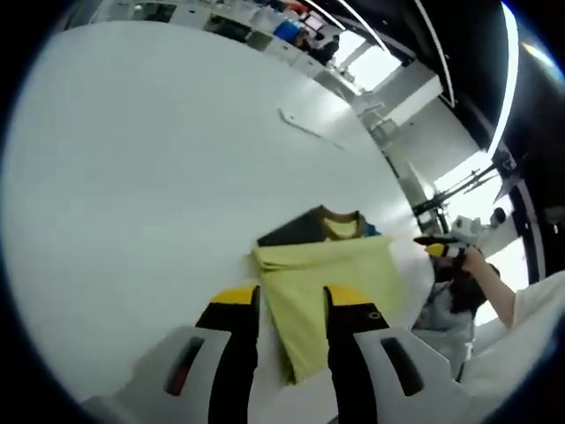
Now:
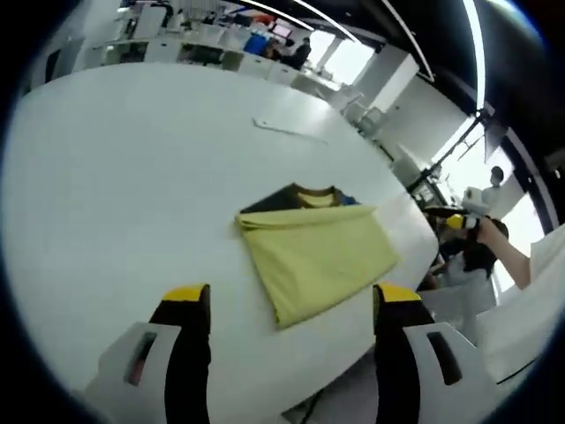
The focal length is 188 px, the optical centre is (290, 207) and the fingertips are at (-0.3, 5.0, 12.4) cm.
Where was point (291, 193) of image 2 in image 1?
[317, 217]
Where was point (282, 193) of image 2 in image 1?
[307, 216]
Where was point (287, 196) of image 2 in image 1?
[312, 219]
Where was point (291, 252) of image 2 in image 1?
[312, 299]
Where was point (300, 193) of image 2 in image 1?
[326, 218]
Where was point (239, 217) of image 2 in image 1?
[259, 252]
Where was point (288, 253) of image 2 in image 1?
[308, 300]
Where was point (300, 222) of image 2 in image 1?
[323, 260]
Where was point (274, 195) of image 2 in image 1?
[299, 218]
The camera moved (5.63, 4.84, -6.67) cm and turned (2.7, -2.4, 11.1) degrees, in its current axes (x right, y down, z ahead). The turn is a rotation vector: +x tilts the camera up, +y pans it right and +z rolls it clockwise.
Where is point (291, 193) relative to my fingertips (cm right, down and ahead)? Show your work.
Match in image 1: (317, 217)
Lens distortion: small
Corrected for the turn = (317, 217) rotated by (-2.7, 2.4, -11.1) degrees = (327, 220)
Shift in x = 327 - 291 = 36 px
Pixels from centre = 327 - 290 = 37 px
Depth = (focal length × move right - pixels from centre × move ahead) / shift = (188 × 5.63 - 37 × (-6.67)) / 36 = (1058.44 - (-246.79)) / 36 = 1305.23 / 36 = 36.3 cm
Right of the camera = (x - centre x) × depth / focal length = (291 - 290) × 36.3 / 188 = 0.2 cm
Down from the camera = (y - centre y) × depth / focal length = (193 - 207) × 36.3 / 188 = -2.7 cm
Offset = (right, down, depth) - fingertips = (0.2, -2.7, 36.3) - (-0.3, 5.0, 12.4) = (0.5, -7.7, 23.9) cm
Between the fingers? no
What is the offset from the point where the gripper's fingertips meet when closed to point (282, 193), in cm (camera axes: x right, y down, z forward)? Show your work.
Match in image 1: (307, 216)
Lens distortion: small
Corrected for the turn = (307, 216) rotated by (-2.7, 2.4, -11.1) degrees = (317, 221)
Shift in x = 317 - 282 = 35 px
Pixels from centre = 317 - 290 = 27 px
Depth = (focal length × move right - pixels from centre × move ahead) / shift = (188 × 5.63 - 27 × (-6.67)) / 35 = (1058.44 - (-180.09)) / 35 = 1238.53 / 35 = 35.4 cm
Right of the camera = (x - centre x) × depth / focal length = (282 - 290) × 35.4 / 188 = -1.5 cm
Down from the camera = (y - centre y) × depth / focal length = (193 - 207) × 35.4 / 188 = -2.6 cm
Offset = (right, down, depth) - fingertips = (-1.5, -2.6, 35.4) - (-0.3, 5.0, 12.4) = (-1.2, -7.6, 23.0) cm
Between the fingers? no
